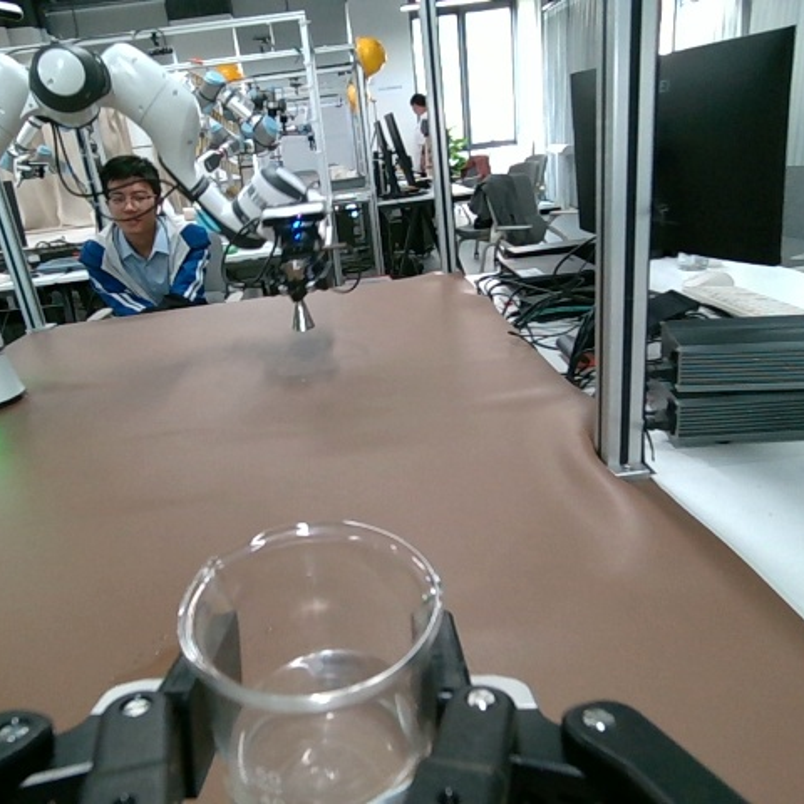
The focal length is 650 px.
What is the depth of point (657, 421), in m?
0.780
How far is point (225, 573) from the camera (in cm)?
14.7
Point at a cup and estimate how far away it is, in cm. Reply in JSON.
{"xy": [327, 607], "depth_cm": 15.9}
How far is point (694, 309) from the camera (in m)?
1.151
